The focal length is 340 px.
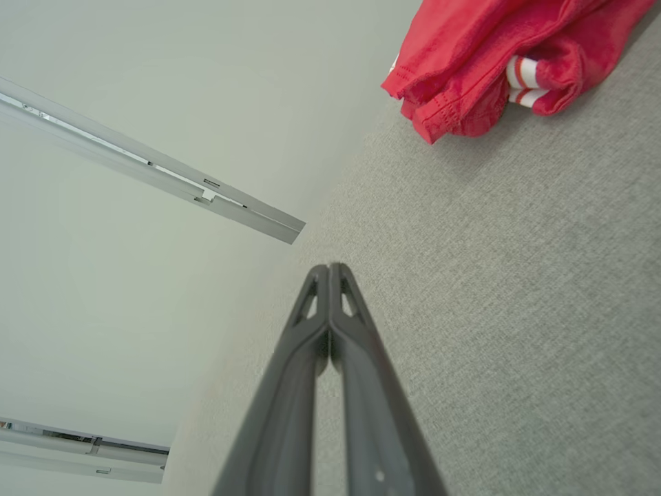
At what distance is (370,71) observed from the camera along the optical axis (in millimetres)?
673

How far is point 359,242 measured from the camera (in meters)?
0.317

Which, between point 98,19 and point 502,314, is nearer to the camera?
point 502,314

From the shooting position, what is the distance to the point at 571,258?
156 mm

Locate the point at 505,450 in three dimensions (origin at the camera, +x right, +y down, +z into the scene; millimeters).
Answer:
(76, 89, 148)

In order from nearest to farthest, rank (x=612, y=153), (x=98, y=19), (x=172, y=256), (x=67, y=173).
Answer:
(x=612, y=153), (x=98, y=19), (x=67, y=173), (x=172, y=256)

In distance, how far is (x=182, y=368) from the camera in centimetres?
104.0

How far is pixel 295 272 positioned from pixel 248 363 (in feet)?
0.437

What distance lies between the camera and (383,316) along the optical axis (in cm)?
24.3

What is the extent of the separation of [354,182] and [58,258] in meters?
0.780

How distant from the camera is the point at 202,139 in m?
0.692

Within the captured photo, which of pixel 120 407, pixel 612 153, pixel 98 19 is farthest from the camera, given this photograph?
pixel 120 407

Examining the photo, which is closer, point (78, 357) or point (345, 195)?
point (345, 195)

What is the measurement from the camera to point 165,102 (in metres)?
0.642

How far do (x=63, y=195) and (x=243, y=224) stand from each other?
0.390m

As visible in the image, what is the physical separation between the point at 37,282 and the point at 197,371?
507 millimetres

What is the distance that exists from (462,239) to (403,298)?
0.056 meters

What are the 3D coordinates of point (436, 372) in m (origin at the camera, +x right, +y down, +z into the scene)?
(0.059, 0.069, 0.190)

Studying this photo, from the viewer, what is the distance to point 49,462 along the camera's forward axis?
848 mm

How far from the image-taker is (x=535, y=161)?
7.55 inches

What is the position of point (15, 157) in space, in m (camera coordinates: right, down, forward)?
(-0.639, -0.184, 0.639)

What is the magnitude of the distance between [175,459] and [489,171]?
0.666 m

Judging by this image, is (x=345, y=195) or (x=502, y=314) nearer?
(x=502, y=314)
